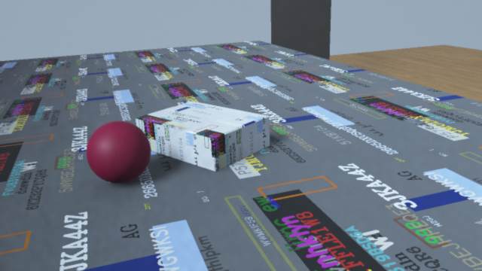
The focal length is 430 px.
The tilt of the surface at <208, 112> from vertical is 90°.
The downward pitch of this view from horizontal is 19°.
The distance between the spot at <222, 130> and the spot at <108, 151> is 0.08 m.
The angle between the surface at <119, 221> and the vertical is 90°.
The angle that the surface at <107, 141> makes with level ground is 51°.
